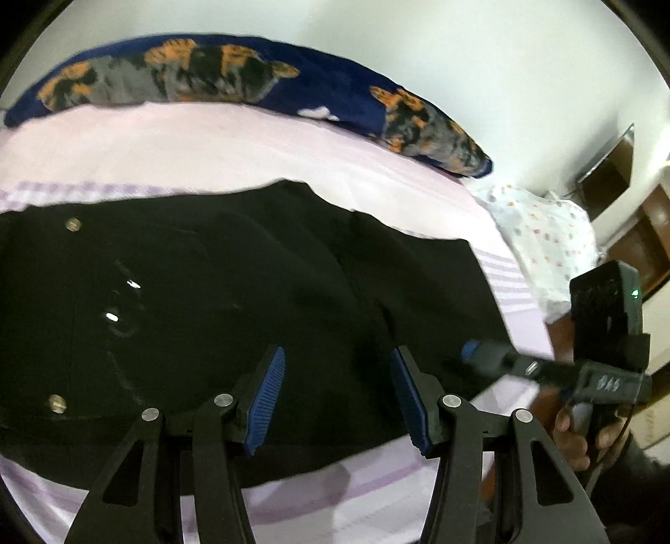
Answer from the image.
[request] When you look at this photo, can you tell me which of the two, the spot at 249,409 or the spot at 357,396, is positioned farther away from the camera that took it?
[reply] the spot at 357,396
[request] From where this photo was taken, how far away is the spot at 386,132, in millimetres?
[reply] 441 mm
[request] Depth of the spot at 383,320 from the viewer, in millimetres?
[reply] 230 mm
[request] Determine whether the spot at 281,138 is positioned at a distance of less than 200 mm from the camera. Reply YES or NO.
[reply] NO
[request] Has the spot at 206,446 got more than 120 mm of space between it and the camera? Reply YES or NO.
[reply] NO
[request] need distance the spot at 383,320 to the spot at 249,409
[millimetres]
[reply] 174 mm
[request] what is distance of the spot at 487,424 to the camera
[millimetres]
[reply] 64 mm
